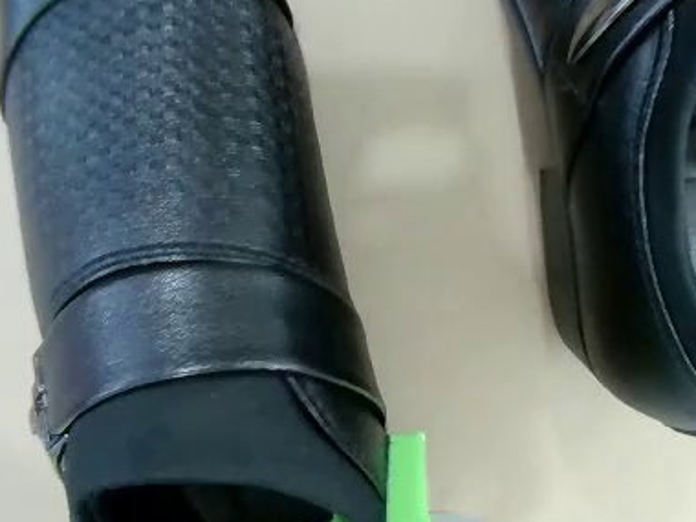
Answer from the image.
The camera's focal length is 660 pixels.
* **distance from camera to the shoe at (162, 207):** 12.0 cm
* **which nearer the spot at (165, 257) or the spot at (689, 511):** The spot at (165, 257)
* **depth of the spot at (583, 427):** 22.5 cm
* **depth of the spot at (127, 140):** 12.4 cm
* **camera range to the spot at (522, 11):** 18.5 cm
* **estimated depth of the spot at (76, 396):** 11.0 cm
